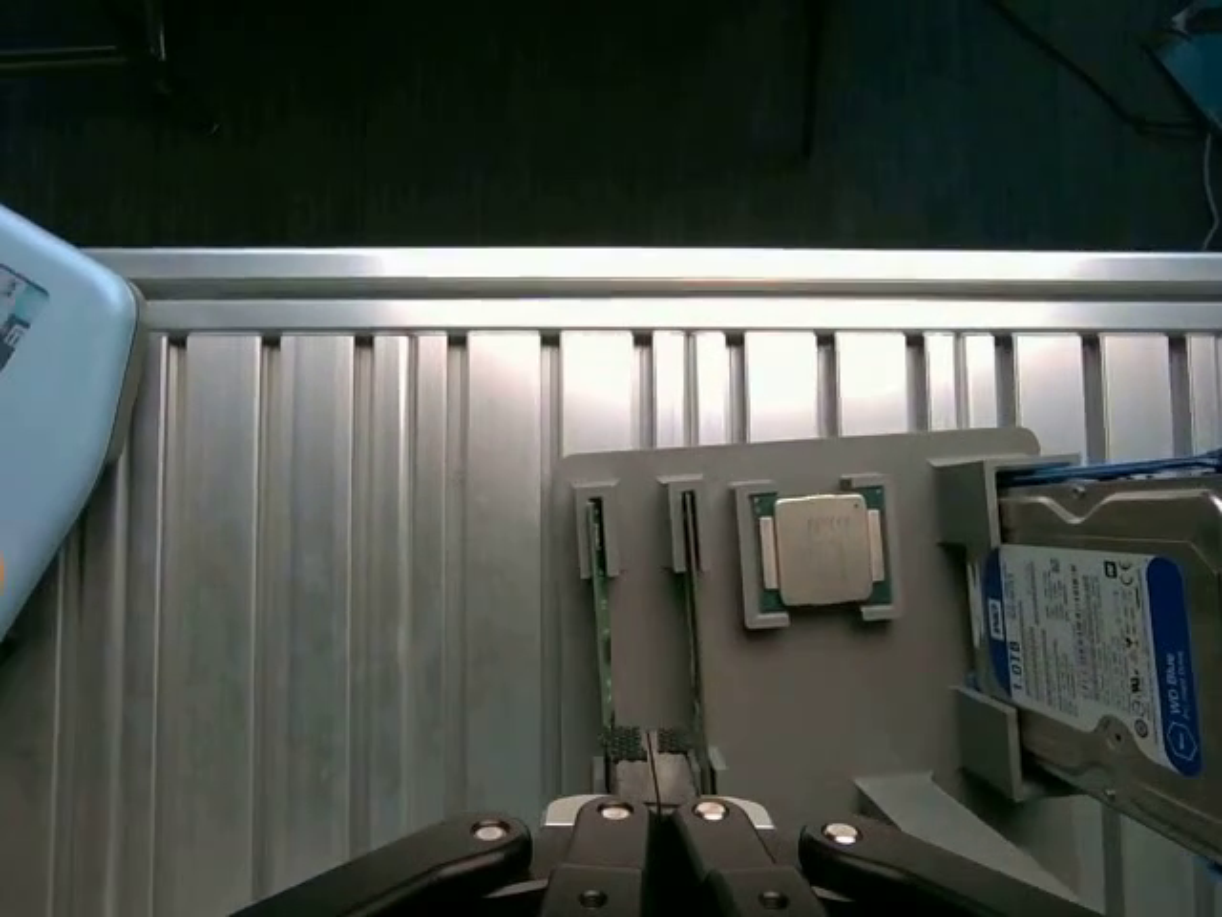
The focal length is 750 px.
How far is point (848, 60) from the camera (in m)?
1.266
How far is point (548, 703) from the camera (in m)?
0.310
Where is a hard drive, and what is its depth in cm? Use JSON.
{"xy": [1100, 602], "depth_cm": 22.9}
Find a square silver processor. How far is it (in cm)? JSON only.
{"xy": [821, 526], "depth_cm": 30.1}
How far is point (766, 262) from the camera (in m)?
0.328
